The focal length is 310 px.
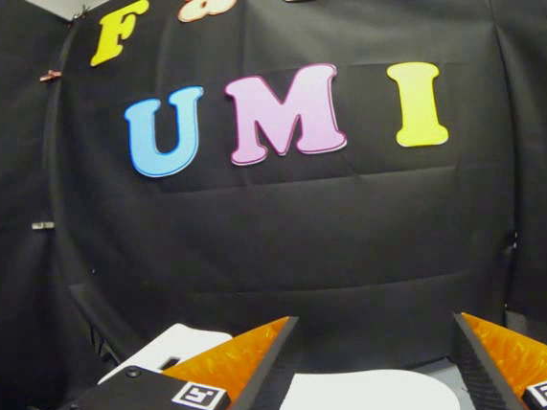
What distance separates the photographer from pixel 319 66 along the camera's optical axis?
2.754 feet

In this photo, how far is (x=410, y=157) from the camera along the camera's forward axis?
793 millimetres

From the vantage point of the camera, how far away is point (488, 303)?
31.76 inches

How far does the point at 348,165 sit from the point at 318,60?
0.378m

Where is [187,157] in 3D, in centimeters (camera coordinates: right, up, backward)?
(-27.3, 15.8, -93.7)

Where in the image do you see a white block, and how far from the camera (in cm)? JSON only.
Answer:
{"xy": [169, 347], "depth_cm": 58.0}

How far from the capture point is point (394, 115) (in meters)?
0.797

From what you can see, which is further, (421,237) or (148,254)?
(148,254)

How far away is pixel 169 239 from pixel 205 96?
1.675 feet

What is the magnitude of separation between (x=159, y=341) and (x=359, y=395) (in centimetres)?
43.1

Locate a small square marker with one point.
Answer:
[199,396]

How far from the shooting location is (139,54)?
3.284 feet

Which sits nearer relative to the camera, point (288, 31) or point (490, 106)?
point (490, 106)

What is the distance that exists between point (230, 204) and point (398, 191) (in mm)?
476

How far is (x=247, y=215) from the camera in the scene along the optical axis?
0.897 metres

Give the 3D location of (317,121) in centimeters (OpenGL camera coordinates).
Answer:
(11.4, 26.8, -84.4)

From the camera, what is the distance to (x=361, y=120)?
2.683 ft

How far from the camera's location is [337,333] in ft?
2.838
